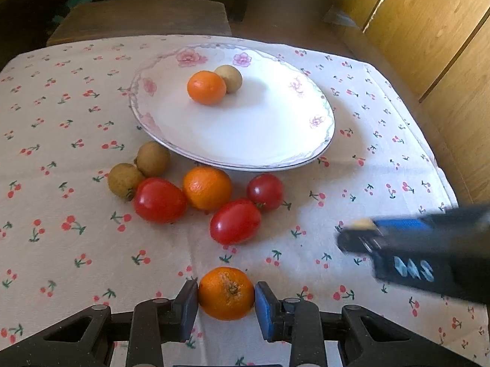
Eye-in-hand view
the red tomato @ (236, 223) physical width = 3.5 centimeters
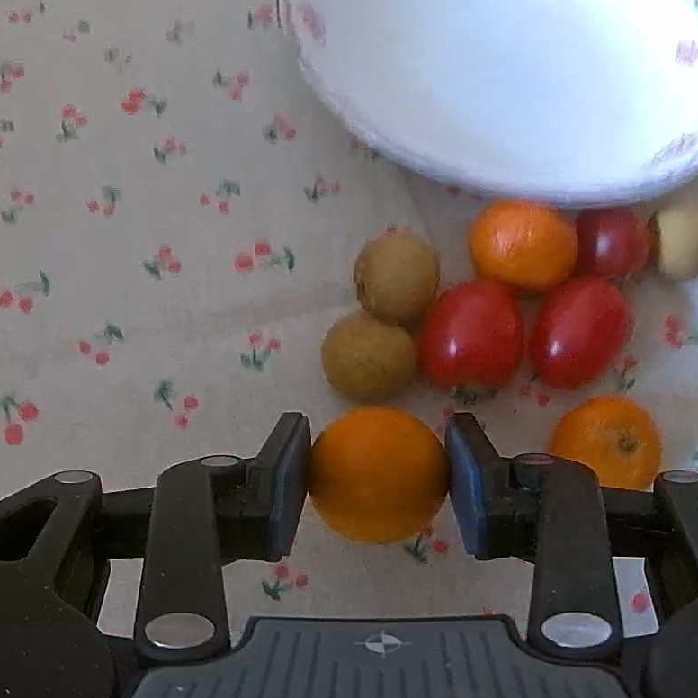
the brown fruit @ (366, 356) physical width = 2.7 centimeters
